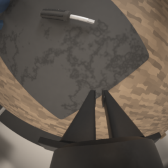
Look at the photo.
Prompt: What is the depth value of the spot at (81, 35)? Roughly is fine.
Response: Somewhere near 12 centimeters.

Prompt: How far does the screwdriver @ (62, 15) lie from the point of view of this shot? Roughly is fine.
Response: Estimated at 9 centimeters.

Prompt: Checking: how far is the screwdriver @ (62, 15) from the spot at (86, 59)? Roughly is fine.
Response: The distance is about 8 centimeters.

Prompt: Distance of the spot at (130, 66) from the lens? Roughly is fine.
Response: About 14 centimeters.

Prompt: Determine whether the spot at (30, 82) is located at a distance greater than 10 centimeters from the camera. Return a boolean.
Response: True

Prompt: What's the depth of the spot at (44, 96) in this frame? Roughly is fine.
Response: Close to 18 centimeters.

